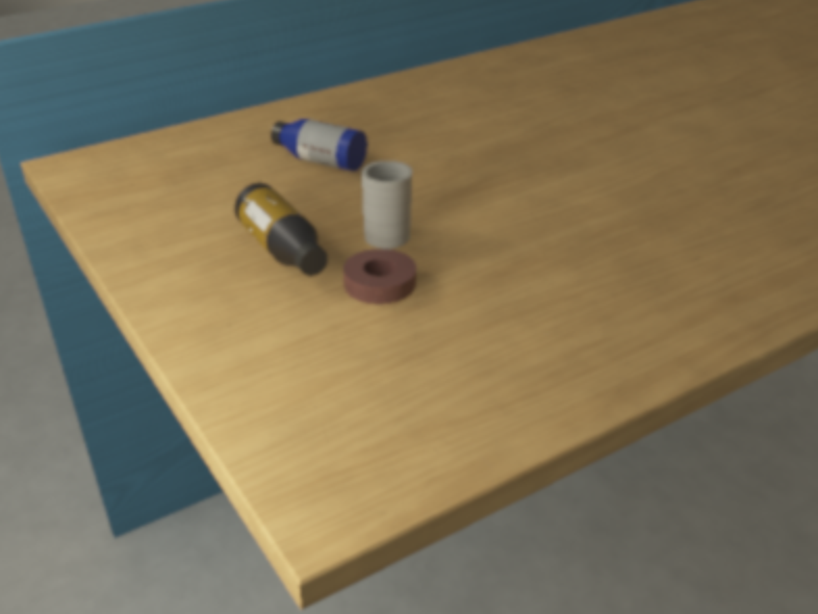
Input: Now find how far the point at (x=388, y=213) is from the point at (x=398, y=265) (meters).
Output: 0.067
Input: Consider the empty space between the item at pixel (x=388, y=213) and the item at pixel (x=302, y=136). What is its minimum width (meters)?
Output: 0.124
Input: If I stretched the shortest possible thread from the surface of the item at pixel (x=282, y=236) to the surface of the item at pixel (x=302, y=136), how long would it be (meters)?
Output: 0.122
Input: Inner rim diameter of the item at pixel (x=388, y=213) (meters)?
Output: 0.043
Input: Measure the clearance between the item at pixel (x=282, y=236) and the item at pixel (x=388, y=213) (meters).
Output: 0.057
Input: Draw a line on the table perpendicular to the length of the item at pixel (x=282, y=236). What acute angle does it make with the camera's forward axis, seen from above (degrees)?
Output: 58
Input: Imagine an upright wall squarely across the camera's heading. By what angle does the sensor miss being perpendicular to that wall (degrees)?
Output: 56
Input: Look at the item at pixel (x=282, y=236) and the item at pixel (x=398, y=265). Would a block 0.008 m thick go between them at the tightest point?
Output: yes
